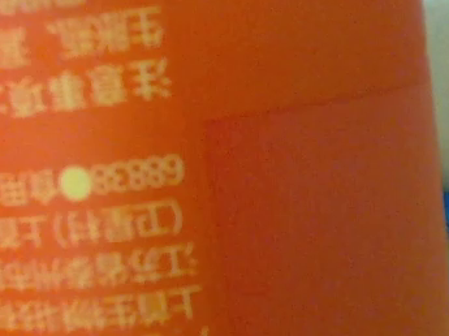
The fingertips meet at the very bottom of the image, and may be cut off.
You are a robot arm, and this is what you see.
From the current fingertip position, the orange-labelled plastic bottle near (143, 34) is reached by moving 0.8 cm to the left, 6.1 cm up and 2.5 cm back.
